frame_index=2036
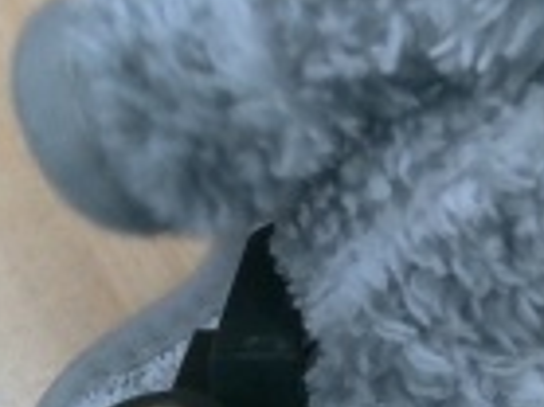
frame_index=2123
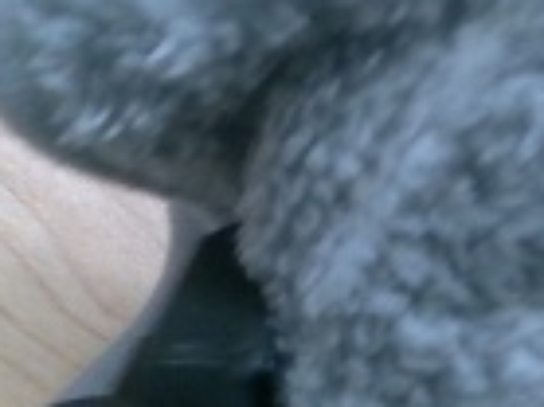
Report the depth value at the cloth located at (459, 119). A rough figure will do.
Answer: 7 centimetres.
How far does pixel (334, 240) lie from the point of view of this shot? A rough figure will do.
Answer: 8 centimetres.
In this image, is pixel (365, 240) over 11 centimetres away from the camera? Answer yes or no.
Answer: No.
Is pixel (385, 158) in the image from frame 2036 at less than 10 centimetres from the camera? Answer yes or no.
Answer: Yes.
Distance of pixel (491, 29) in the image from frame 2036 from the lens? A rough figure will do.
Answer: 7 centimetres.
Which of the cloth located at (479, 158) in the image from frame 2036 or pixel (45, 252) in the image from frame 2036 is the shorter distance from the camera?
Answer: The cloth located at (479, 158) in the image from frame 2036.
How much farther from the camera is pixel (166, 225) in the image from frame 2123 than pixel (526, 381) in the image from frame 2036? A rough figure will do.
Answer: 9 centimetres.
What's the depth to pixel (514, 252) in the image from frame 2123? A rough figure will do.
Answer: 7 centimetres.
